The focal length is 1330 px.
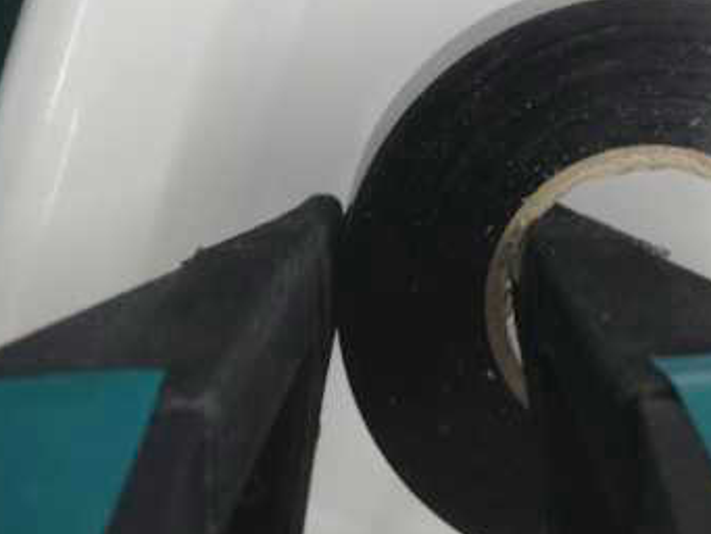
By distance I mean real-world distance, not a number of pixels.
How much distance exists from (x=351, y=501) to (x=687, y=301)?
0.100 meters

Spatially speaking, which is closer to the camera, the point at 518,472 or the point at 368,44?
the point at 518,472

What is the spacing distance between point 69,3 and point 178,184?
3.2cm

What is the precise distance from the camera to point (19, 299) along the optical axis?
0.174 meters

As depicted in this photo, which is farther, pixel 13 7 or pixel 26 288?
pixel 13 7

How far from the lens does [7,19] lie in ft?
0.689

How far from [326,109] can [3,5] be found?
0.183 feet

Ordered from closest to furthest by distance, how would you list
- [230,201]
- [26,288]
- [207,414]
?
[207,414], [26,288], [230,201]

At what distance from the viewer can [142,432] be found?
8.6 cm

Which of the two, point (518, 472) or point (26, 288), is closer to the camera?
point (518, 472)

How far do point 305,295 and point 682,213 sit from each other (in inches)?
3.10

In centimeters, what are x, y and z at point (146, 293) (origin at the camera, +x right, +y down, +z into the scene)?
(-1.9, 0.2, 12.0)

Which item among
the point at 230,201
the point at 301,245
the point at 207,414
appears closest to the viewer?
the point at 207,414

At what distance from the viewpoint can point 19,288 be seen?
0.174 m

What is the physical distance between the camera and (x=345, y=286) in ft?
0.464

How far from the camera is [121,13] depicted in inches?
6.93

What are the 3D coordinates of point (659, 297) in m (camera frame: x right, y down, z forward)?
(0.026, 0.003, 0.112)

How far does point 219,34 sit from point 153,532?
122 mm

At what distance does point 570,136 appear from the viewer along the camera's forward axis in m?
0.135

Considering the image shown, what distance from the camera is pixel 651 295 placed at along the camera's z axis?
0.368 feet

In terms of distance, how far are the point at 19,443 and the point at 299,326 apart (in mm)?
46

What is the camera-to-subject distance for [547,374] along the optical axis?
12.6 cm

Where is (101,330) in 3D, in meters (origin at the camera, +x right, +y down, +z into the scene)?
(-0.021, 0.005, 0.110)
